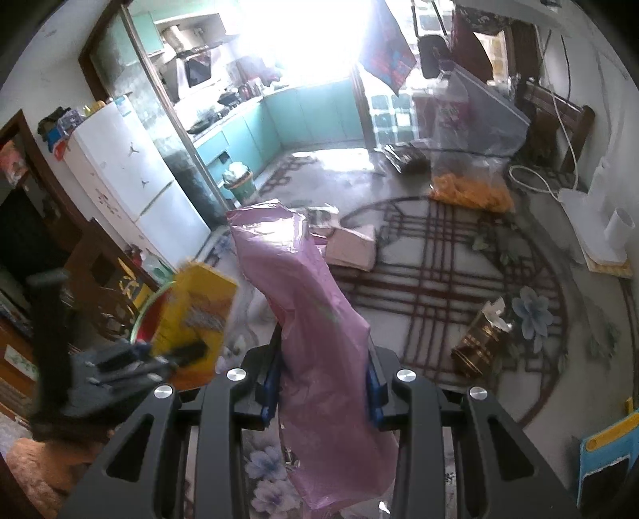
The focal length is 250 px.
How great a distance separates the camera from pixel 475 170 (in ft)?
1.128

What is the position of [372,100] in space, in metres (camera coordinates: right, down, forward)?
(0.228, -0.741, 0.876)

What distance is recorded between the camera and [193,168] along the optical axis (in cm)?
158.2

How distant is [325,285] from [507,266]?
13.24 inches

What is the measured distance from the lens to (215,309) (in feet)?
0.688

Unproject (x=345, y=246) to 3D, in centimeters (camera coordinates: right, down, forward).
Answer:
(3.5, -3.3, 34.9)

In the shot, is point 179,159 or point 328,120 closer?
point 179,159

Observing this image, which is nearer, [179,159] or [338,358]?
[338,358]

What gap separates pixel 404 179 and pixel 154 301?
2.429ft

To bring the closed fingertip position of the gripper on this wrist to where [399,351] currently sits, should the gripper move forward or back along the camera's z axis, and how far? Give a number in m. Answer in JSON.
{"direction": "forward", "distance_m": 0.140}

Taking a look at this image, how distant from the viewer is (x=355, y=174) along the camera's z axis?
536 millimetres

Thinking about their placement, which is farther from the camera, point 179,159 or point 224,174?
point 224,174

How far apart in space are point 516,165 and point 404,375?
2.097 ft

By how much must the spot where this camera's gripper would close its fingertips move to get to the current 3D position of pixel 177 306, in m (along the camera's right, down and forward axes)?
(-0.123, -0.005, 0.054)

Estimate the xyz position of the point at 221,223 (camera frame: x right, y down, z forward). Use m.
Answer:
(-0.867, -0.405, 2.020)

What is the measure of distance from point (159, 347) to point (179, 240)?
5.913 ft

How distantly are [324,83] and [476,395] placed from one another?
104.80 inches

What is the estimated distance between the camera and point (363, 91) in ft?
2.762

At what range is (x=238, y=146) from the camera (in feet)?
6.843

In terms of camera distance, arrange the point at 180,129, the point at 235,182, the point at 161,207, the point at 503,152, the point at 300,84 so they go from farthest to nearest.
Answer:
the point at 300,84 → the point at 235,182 → the point at 161,207 → the point at 180,129 → the point at 503,152

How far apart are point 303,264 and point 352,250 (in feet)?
0.864

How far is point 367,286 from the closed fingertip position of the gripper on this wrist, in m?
0.221

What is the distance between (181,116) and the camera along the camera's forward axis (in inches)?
73.43

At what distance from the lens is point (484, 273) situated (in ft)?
0.964

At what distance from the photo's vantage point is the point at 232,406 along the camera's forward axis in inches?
2.47

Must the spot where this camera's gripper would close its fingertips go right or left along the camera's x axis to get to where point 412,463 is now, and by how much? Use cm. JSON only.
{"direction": "right", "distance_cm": 2.0}

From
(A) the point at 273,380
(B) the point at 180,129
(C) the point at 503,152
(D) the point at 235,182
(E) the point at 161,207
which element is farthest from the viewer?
(D) the point at 235,182
